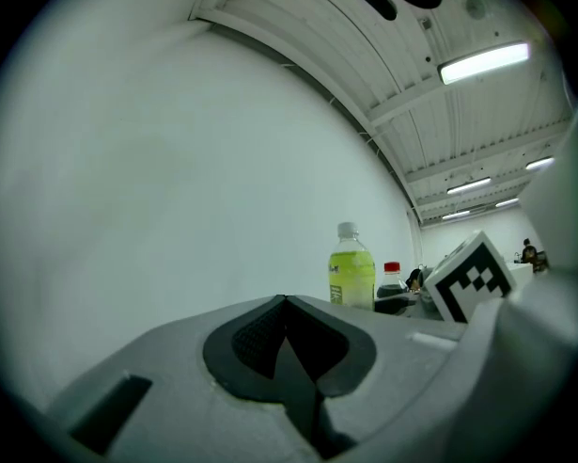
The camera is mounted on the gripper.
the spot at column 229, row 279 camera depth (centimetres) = 36.4
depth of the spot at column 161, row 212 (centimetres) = 27.9
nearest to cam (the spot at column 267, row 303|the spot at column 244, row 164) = spot at column 267, row 303
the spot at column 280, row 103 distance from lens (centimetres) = 64.6
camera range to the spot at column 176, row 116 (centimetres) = 30.8
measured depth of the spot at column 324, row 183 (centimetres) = 73.5
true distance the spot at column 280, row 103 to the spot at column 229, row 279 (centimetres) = 91.8
